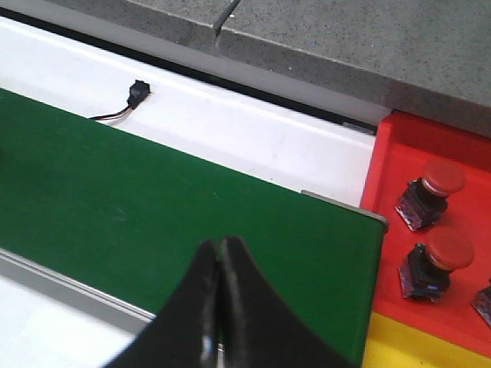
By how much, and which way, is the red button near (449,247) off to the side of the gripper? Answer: Maybe 18.0 centimetres to the right.
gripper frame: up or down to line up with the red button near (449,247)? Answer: It's down in the gripper's frame.
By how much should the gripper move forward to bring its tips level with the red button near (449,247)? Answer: About 20.2 centimetres.
